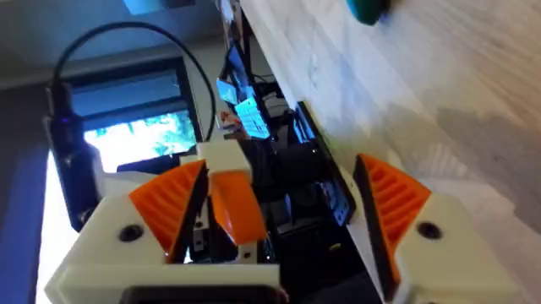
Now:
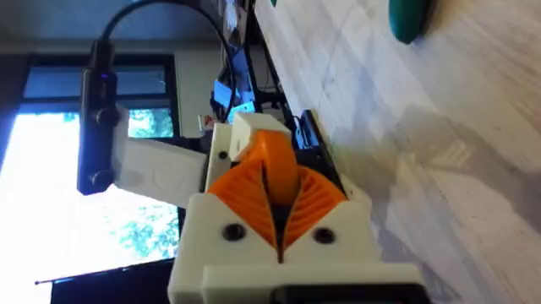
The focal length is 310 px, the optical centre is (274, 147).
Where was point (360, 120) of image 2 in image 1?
[346, 109]
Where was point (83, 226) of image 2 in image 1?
hidden
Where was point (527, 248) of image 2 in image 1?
[524, 244]
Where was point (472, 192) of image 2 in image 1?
[460, 182]
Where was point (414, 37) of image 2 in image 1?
[378, 16]
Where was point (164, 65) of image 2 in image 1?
[175, 68]
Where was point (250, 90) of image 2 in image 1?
[250, 85]
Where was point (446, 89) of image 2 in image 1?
[418, 71]
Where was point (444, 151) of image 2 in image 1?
[427, 139]
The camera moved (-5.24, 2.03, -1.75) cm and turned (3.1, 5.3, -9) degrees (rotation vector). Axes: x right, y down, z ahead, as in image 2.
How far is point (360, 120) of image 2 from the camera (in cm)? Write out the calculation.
Same point in image 1: (346, 109)
Lens distortion: small
With the camera's turn undone = (346, 109) rotated by (-3.1, -5.3, 9) degrees = (320, 136)
Shift in x = 320 - 360 = -40 px
Pixels from centre = 320 - 274 = 46 px
Depth = (focal length × move right - pixels from centre × move ahead) / shift = (310 × (-5.24) - 46 × (-1.75)) / (-40) = (-1624.4 - (-80.5)) / (-40) = -1543.9 / (-40) = 38.6 cm
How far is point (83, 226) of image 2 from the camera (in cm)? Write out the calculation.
Same point in image 1: hidden, so can't triangulate
Estimated depth ≈ 188.0 cm
